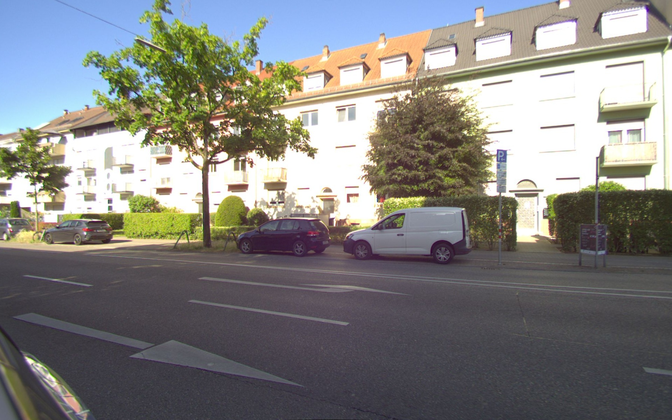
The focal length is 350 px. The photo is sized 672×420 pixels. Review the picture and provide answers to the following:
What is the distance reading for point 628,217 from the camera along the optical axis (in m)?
12.9

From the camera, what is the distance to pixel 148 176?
3556cm

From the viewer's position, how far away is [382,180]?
19.7 metres

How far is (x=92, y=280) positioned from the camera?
8111 mm

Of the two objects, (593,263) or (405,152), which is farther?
(405,152)

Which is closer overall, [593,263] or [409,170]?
[593,263]

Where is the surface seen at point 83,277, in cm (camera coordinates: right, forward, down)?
(-606, 854, 162)

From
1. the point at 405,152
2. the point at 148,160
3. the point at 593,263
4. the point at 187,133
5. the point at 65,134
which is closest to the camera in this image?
the point at 593,263

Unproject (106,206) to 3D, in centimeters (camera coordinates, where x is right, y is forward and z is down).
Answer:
(-2496, 3881, -27)

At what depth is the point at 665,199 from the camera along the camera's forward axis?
1238 centimetres

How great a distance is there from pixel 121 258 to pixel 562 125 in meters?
23.1

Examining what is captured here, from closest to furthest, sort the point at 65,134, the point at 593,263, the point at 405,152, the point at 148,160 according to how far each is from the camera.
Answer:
the point at 593,263 → the point at 405,152 → the point at 148,160 → the point at 65,134

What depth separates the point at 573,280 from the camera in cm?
794

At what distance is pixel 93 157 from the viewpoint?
39918 mm

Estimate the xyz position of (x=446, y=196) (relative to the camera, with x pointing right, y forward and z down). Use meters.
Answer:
(6.19, 18.63, -0.62)

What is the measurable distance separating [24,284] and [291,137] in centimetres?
1021

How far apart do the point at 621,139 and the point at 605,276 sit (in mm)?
15160

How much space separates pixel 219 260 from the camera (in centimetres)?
1240

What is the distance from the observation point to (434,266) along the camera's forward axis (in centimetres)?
1100

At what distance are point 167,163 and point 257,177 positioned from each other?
11.2 m

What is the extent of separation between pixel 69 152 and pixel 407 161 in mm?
42961

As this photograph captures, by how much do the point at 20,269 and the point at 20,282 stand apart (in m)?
2.91

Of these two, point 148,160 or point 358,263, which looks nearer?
point 358,263
